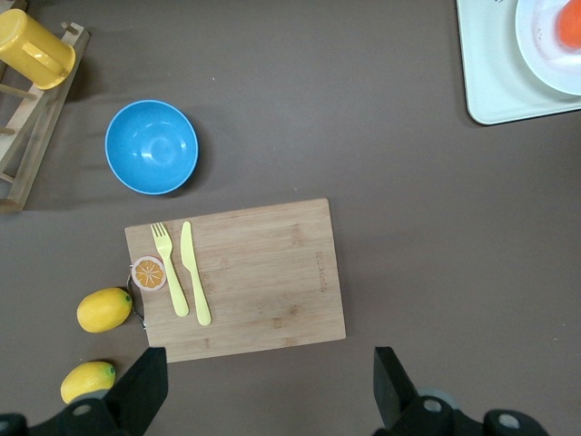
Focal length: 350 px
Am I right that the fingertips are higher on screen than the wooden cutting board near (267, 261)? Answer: no
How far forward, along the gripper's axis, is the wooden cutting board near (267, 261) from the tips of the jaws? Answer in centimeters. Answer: 40 cm
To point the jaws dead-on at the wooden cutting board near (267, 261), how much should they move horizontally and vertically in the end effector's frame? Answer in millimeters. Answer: 32 mm to the left, 36 mm down
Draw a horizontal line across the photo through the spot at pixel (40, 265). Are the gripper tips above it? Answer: no
